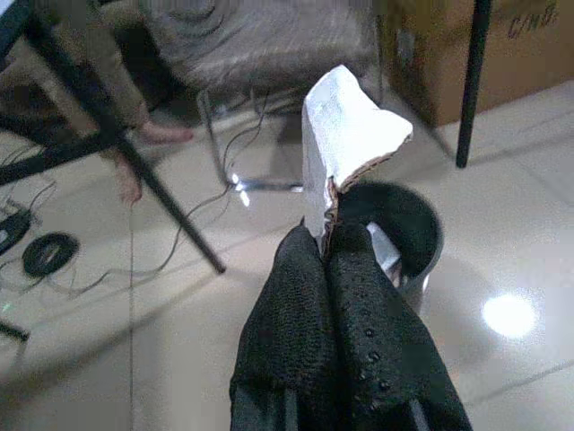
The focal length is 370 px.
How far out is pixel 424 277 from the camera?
1.794ft

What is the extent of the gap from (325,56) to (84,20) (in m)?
0.76

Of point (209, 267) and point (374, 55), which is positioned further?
point (209, 267)

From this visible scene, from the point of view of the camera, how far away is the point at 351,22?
2.466ft

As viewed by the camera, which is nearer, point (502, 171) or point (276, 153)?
point (502, 171)

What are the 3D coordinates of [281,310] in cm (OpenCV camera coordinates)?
(-0.2, 1.6, 6.3)

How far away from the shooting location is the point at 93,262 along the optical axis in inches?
42.69

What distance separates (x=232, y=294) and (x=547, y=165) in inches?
32.84

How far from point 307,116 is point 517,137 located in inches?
41.61

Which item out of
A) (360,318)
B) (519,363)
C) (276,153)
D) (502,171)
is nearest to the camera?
(360,318)

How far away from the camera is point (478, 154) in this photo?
3.156 feet

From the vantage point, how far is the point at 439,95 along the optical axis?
0.99 meters

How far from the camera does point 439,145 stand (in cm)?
101.7

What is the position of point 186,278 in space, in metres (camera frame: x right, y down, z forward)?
(-0.270, 0.163, 0.958)

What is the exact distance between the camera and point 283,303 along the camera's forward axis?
2.53 inches

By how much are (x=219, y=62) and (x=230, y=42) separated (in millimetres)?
68

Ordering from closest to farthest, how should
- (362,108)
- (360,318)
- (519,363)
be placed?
(360,318), (362,108), (519,363)

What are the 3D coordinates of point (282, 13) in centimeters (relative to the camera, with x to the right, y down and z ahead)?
(-1.9, -47.4, 84.9)

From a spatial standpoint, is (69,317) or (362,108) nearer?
(362,108)

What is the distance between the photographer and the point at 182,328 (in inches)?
34.21

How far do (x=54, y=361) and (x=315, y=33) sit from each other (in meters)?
0.99

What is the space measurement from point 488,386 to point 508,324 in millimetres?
129

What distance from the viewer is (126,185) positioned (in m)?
1.22
